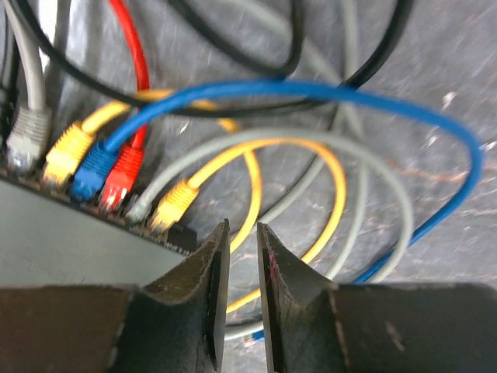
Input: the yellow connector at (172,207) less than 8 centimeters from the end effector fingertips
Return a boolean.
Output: true
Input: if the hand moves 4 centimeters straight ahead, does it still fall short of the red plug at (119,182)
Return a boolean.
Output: false
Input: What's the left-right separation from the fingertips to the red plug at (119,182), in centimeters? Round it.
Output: 6 to the left
